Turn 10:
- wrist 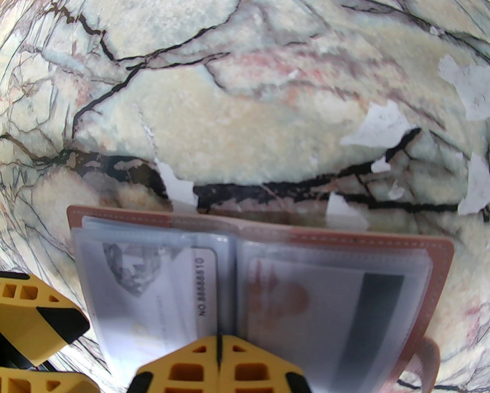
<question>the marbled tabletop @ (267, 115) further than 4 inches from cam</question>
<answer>Nope</answer>
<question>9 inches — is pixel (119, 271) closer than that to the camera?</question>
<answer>Yep</answer>
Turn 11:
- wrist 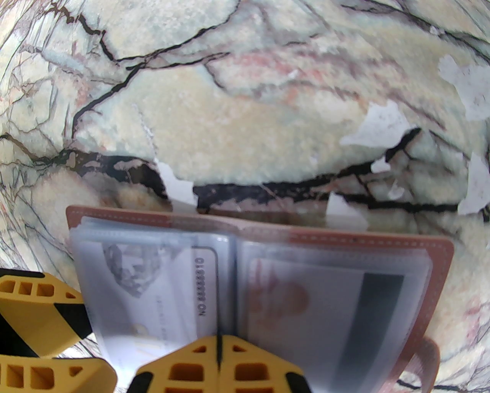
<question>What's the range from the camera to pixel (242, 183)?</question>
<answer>3.5 inches</answer>
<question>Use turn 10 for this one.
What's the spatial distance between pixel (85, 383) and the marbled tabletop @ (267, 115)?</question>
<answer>4.6 inches</answer>
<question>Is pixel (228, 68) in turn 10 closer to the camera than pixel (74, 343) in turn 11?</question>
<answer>Yep</answer>
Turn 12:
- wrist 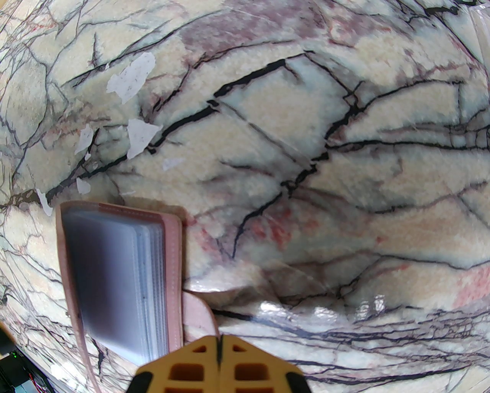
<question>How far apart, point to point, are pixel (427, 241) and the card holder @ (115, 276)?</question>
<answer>6.3 inches</answer>
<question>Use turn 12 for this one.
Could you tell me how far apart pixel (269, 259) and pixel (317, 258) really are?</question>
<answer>0.9 inches</answer>
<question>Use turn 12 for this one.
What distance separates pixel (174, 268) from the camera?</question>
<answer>5.1 inches</answer>
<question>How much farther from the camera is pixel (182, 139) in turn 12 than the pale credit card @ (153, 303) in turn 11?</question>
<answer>1.4 inches</answer>
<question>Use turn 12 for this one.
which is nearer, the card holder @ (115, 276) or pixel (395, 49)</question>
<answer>Pixel (395, 49)</answer>
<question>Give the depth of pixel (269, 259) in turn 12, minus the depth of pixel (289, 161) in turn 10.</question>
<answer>1.4 inches</answer>
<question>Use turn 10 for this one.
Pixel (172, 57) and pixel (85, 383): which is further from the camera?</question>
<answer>Pixel (172, 57)</answer>
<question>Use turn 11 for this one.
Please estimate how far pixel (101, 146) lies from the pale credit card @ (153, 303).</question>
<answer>3.0 inches</answer>
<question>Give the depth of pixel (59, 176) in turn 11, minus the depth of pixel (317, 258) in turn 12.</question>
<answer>0.9 inches</answer>
